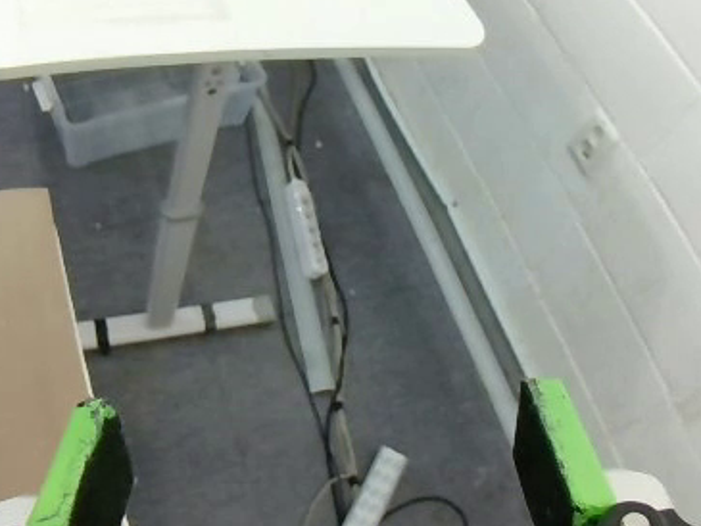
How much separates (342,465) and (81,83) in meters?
1.110

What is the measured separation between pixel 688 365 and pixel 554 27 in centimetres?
71.8

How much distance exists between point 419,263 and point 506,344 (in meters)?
0.297

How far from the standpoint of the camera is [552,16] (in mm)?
1335

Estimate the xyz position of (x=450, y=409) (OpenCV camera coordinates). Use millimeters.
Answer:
(229, 336, 1570)

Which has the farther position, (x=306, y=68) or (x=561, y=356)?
(x=306, y=68)

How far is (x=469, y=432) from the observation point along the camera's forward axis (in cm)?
155.3

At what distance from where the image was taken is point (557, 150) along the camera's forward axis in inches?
55.52

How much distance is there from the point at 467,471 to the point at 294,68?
1213 mm

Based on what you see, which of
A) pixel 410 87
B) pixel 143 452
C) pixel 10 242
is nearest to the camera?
pixel 10 242

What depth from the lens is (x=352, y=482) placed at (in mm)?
1402

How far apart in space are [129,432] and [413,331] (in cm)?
69.6

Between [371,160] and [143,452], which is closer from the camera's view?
[143,452]

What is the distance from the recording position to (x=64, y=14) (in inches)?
24.46

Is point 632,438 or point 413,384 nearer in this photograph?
point 632,438

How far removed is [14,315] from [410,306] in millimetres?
1290

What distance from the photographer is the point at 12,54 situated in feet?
1.881

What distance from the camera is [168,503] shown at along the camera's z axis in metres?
1.268

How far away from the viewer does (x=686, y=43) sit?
105.7cm

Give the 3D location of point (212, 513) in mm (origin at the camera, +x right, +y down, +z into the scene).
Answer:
(-267, 488, 1287)

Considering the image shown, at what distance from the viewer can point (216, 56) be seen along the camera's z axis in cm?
66.5

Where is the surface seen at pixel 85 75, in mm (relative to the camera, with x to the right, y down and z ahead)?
(-668, -473, 1642)

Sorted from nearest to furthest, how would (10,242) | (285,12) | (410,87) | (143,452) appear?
1. (10,242)
2. (285,12)
3. (143,452)
4. (410,87)
